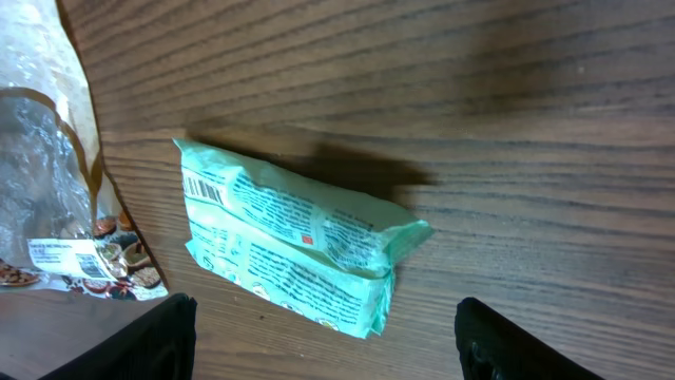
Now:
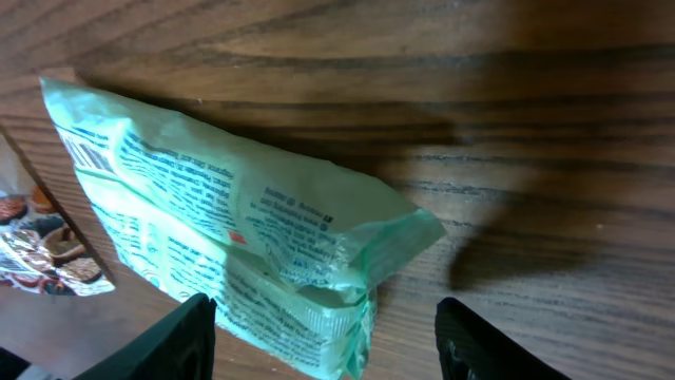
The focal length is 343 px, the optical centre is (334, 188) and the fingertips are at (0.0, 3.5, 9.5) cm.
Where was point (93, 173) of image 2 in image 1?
[199, 200]
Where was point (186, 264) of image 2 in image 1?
[263, 261]
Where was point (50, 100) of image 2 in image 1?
[185, 153]
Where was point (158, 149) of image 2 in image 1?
[263, 185]
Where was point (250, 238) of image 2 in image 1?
[317, 240]
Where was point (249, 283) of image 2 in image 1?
[310, 271]
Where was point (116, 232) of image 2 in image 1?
[208, 241]
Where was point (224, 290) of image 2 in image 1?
[289, 278]
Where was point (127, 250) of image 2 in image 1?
[214, 254]
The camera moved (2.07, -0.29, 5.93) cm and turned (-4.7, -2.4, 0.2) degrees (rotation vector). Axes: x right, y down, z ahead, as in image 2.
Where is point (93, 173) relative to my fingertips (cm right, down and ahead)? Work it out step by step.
Match in image 1: (199, 200)
Lens distortion: small
With the camera's turn undone = (199, 200) rotated by (4.7, 2.4, -0.2) degrees = (215, 172)
Parallax in x = 215 − 93 = 122 px
Pixels from centre = 215 − 334 = -119 px
Depth = (focal length × move right − pixels from centre × move ahead) ÷ parallax = (343 × 2.07 − (-119) × 5.93) ÷ 122 = (710.01 − (-705.67)) ÷ 122 = 1415.68 ÷ 122 = 11.6 cm
Right of the camera = (x − centre x) × depth ÷ focal length = (93 − 334) × 11.6 ÷ 343 = -8.2 cm
Down from the camera = (y − centre y) × depth ÷ focal length = (173 − 188) × 11.6 ÷ 343 = -0.5 cm
Offset = (right, down, depth) − fingertips = (-8.2, -0.5, 11.6) − (0.0, 3.5, 9.5) = (-8.2, -4.0, 2.1) cm
Between the fingers? no
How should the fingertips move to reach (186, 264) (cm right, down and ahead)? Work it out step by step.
Match in image 1: (263, 261)
Lens distortion: small
With the camera's turn undone = (263, 261) rotated by (4.7, 2.4, -0.2) degrees = (279, 232)
Parallax in x = 279 − 186 = 93 px
Pixels from centre = 279 − 334 = -55 px
Depth = (focal length × move right − pixels from centre × move ahead) ÷ parallax = (343 × 2.07 − (-55) × 5.93) ÷ 93 = (710.01 − (-326.15)) ÷ 93 = 1036.16 ÷ 93 = 11.1 cm
Right of the camera = (x − centre x) × depth ÷ focal length = (186 − 334) × 11.1 ÷ 343 = -4.8 cm
Down from the camera = (y − centre y) × depth ÷ focal length = (264 − 188) × 11.1 ÷ 343 = 2.5 cm
Offset = (right, down, depth) − fingertips = (-4.8, 2.5, 11.1) − (0.0, 3.5, 9.5) = (-4.8, -1.0, 1.6) cm
Between the fingers? no
